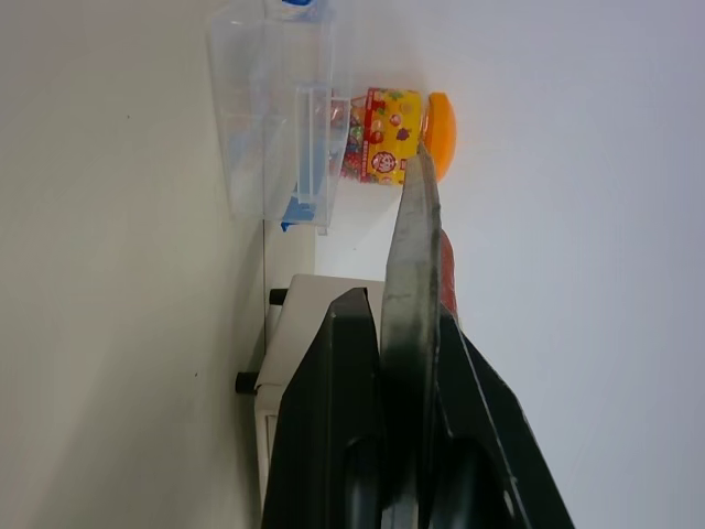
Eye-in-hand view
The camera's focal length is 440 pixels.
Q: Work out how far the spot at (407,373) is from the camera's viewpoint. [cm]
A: 6.5 centimeters.
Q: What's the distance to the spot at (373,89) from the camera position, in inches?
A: Close to 21.2 inches.
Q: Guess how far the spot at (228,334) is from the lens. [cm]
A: It's roughly 31.5 centimeters from the lens.
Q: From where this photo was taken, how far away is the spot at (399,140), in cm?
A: Somewhere near 52.9 centimeters.
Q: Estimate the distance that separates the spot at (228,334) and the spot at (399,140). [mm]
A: Approximately 329 millimeters.
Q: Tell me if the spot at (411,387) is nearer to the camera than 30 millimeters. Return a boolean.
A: False
